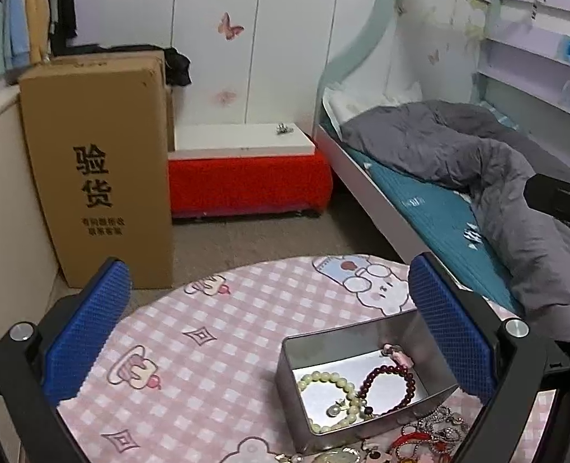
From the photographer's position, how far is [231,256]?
4.842 feet

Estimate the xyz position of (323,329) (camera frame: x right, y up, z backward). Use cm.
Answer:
(4.2, -10.9, -37.3)

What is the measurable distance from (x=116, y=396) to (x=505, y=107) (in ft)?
7.731

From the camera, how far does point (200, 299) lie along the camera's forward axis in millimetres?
386

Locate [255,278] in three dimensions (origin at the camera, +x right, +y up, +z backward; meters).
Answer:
(-0.036, -0.059, -0.423)

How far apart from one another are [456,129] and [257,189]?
0.991 meters

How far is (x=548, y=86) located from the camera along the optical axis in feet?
4.532

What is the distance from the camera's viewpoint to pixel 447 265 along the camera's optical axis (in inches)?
36.78

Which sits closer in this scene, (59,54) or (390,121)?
(59,54)

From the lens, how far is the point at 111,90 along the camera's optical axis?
2.602 ft

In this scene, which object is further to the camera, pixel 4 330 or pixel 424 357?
pixel 4 330

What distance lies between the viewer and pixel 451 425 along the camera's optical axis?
10.82 inches

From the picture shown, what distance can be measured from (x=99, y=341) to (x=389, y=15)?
75.42 inches

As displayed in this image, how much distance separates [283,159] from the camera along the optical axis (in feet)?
4.865

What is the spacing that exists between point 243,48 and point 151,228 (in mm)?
958

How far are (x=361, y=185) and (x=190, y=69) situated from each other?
0.954 meters

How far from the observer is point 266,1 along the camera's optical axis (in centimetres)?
134.4

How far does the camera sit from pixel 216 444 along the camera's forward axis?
0.837 ft

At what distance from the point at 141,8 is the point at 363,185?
1.262m

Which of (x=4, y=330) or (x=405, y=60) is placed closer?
(x=4, y=330)

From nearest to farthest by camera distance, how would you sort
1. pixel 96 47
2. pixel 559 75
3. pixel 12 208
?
1. pixel 12 208
2. pixel 96 47
3. pixel 559 75

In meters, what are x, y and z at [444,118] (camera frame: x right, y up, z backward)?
(0.787, 0.518, -1.494)

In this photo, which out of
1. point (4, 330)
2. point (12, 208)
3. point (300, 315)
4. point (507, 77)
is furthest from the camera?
point (507, 77)
